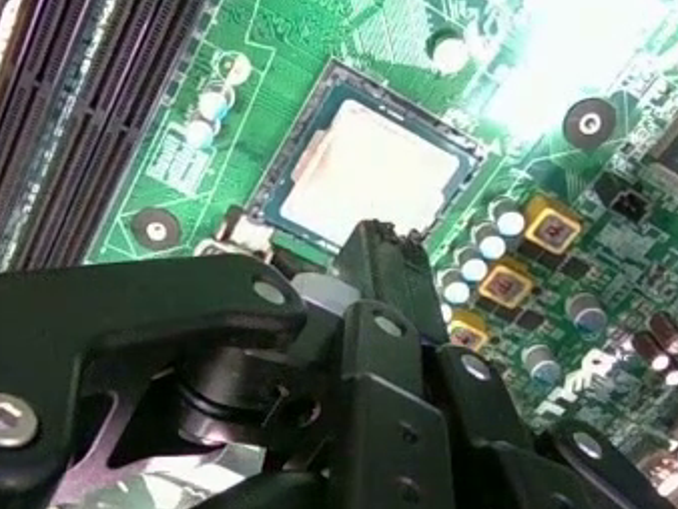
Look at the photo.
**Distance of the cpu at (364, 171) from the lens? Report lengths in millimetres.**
Maybe 186 mm.

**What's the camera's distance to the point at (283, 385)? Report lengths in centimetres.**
Looks like 11.1 cm.

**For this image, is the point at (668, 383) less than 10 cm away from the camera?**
No

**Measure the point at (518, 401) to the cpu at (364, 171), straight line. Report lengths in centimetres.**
Best guess: 8.7 cm.

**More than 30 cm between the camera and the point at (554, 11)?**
No

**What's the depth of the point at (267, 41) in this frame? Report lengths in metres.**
Depth: 0.177 m.

